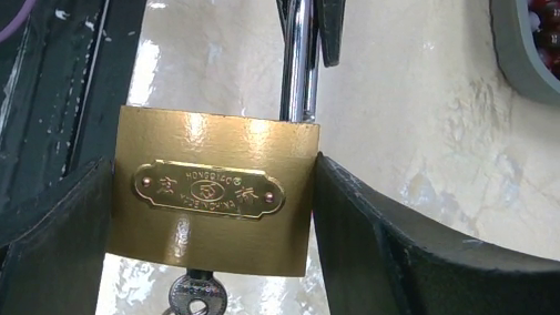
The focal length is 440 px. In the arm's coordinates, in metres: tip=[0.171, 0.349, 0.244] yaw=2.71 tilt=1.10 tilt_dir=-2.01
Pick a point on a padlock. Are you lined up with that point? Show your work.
Padlock: at (214, 190)
Going straight down, the gripper lands at: (213, 165)
Offset right in the image ≈ 0.000 m
Offset up in the image ≈ -0.009 m
Image right, in the arm's axes = (cos(yaw), sin(yaw)) = (cos(2.71), sin(2.71)) = (-0.908, 0.418)
Image up, in the arm's axes = (-sin(yaw), cos(yaw)) = (-0.418, -0.908)
Move = offset right · image right + offset up · image up = 0.000 · (-0.908, 0.418) + (-0.009) · (-0.418, -0.908) = (0.004, 0.008) m
Goal = tip + move = (0.171, 0.349) + (0.004, 0.008) = (0.175, 0.357) m
Distance to move = √(0.004² + 0.008²) = 0.009 m
Lined up (within 0.02 m)? 0.009 < 0.02, so yes
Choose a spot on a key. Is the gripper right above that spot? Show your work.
Key: at (192, 297)
Going straight down, the gripper lands at: (213, 165)
Offset right in the image ≈ -0.007 m
Offset up in the image ≈ -0.043 m
Image right, in the arm's axes = (cos(yaw), sin(yaw)) = (cos(2.71), sin(2.71)) = (-0.908, 0.418)
Image up, in the arm's axes = (-sin(yaw), cos(yaw)) = (-0.418, -0.908)
Move = offset right · image right + offset up · image up = -0.007 · (-0.908, 0.418) + (-0.043) · (-0.418, -0.908) = (0.024, 0.036) m
Goal = tip + move = (0.171, 0.349) + (0.024, 0.036) = (0.195, 0.385) m
Distance to move = √(0.024² + 0.036²) = 0.043 m
Lined up (within 0.02 m)? 0.043 ≥ 0.02, so no
